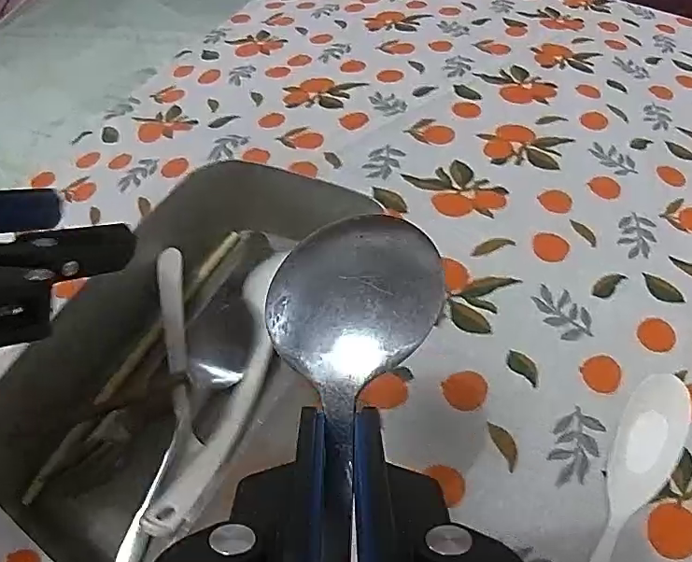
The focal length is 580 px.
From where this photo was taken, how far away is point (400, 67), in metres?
0.451 m.
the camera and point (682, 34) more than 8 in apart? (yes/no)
Yes.
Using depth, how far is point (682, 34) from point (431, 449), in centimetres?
49.0 cm.
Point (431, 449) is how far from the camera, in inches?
9.6 in.
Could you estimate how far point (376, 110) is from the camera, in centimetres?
41.3 cm.
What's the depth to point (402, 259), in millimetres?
139 mm.
